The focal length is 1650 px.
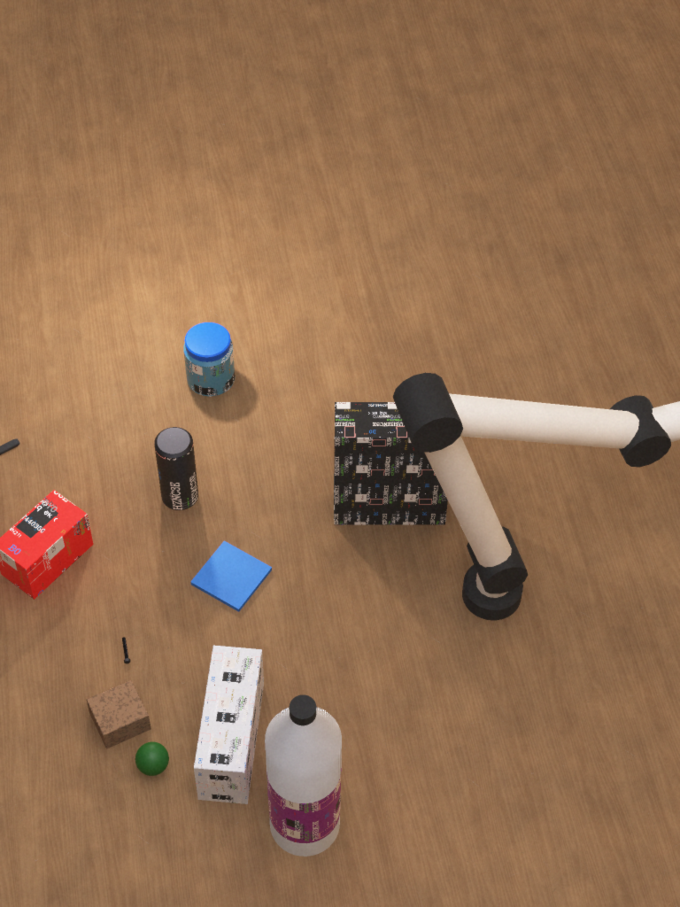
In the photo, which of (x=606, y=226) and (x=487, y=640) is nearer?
(x=487, y=640)

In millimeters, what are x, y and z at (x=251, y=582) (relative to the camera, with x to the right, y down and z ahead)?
(-123, 177, 2274)

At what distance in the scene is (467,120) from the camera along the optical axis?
283.9 cm

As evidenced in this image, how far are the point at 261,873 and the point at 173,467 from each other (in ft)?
1.852

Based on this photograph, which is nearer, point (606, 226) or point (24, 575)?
point (24, 575)

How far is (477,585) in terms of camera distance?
223.6 cm

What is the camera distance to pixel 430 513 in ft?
7.605

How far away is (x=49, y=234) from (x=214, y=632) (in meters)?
0.798

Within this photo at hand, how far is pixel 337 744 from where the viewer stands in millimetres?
1876

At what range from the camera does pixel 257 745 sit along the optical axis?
2.136 metres

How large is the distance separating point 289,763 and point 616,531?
0.701 meters

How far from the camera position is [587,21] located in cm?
299.7

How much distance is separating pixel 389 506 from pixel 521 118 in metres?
0.880

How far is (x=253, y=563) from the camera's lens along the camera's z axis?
229.2cm

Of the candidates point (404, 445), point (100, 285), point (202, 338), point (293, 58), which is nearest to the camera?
point (404, 445)

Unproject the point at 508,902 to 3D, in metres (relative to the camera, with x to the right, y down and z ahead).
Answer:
(0.206, 0.547, 2.015)

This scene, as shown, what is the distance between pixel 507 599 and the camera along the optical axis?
2.230 m
